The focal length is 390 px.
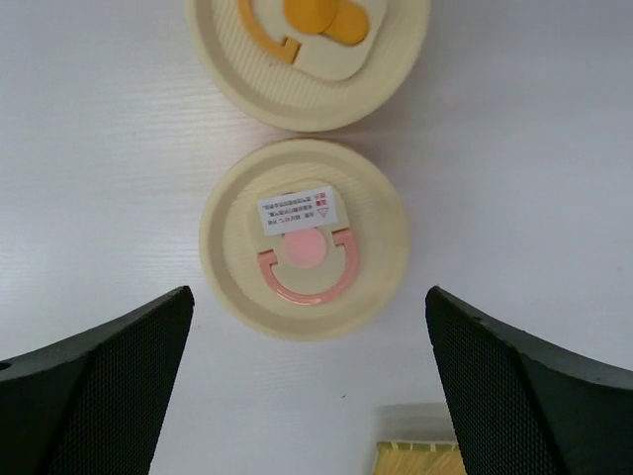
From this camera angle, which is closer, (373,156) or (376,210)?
(376,210)

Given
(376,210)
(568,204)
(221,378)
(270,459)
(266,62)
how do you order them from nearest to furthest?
(266,62) < (376,210) < (568,204) < (221,378) < (270,459)

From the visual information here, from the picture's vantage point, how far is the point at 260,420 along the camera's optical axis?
31.7cm

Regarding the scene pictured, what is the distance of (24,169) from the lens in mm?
255

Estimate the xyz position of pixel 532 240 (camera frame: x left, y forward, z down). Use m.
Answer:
(-0.157, 0.280, 0.000)

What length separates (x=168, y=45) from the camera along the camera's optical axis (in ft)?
0.776

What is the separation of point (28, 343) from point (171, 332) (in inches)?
9.59

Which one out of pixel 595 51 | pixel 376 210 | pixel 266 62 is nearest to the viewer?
pixel 266 62

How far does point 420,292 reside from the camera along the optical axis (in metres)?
0.289

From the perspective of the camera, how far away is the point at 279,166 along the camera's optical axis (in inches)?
7.88

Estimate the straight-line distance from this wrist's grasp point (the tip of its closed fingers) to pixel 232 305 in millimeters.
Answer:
82

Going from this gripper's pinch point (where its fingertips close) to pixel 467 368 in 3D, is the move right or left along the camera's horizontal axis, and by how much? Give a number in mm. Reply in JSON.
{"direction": "right", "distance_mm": 47}

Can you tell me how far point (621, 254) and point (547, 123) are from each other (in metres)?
0.119

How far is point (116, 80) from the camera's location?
24.1 cm

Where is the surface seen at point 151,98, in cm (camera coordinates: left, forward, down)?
(10.5, 24.5, -9.1)

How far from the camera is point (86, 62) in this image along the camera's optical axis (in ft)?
0.781

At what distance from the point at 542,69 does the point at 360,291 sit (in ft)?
0.608

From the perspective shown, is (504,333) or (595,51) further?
(595,51)

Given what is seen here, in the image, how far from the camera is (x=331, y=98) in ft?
0.621

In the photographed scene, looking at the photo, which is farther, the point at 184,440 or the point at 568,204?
the point at 184,440

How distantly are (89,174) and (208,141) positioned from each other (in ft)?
0.275

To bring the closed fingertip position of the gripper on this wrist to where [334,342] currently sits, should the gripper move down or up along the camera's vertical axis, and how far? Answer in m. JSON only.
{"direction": "down", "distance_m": 0.059}

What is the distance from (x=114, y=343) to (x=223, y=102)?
19.3cm

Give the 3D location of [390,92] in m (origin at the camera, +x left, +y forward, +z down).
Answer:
(-0.036, 0.189, -0.072)

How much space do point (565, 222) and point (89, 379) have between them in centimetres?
30.3

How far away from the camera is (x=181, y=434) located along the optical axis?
319 mm

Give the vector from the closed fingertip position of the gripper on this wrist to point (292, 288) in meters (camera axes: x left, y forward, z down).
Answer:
(0.010, 0.070, 0.007)
